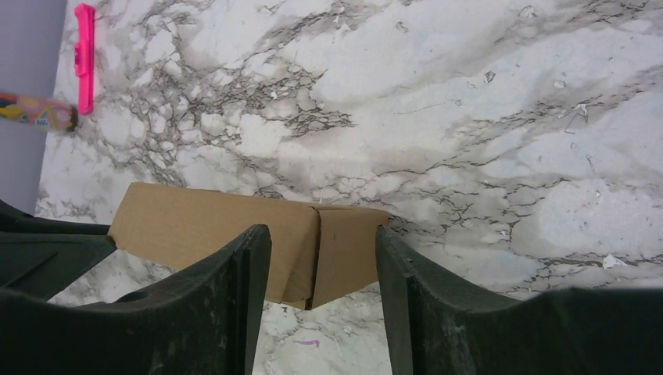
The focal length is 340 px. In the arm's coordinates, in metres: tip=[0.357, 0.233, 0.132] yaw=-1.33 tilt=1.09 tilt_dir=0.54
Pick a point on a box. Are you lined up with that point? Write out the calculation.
Box: pixel (176, 223)
Spot straight below the gripper: (404, 233)
Error right in the picture ≈ -0.121 m
Error up in the picture ≈ 0.008 m
Picture right, in the arm's axes = (cos(yaw), sin(yaw)) = (cos(-1.33), sin(-1.33)) = (0.238, -0.971)
Picture up, in the arm's axes = (-sin(yaw), cos(yaw)) = (0.971, 0.238)
Move = error right × picture right + error up × picture up = -0.121 × (0.238, -0.971) + 0.008 × (0.971, 0.238) = (-0.021, 0.119) m
New position = tip + move = (0.357, 0.233) + (-0.021, 0.119) = (0.336, 0.352) m
Distance to move = √((-0.021)² + 0.119²) = 0.121 m
Lined up (within 0.02 m)? 0.121 ≥ 0.02, so no
